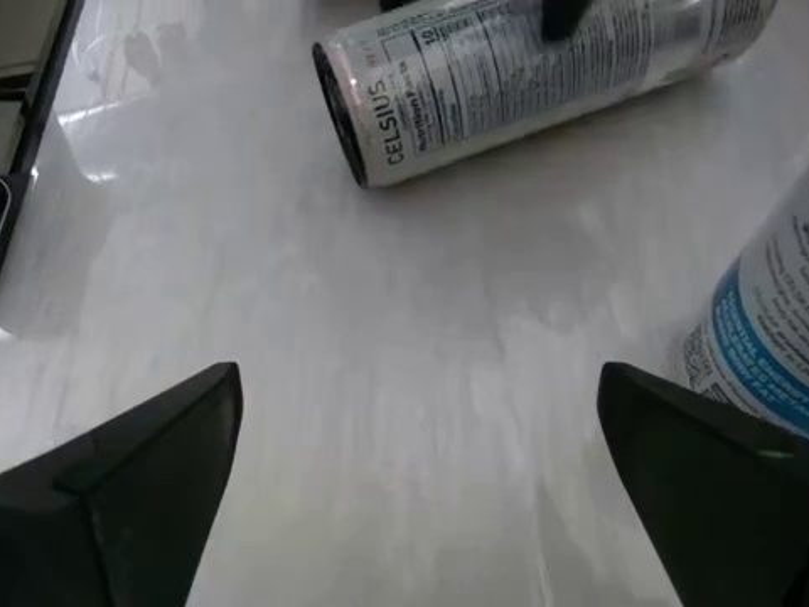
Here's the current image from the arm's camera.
From the hand's current position, the white can near x=801, y=343 is to the right.
The remaining forward travel before the fingers are even with the white can near x=801, y=343 is 0.007 m.
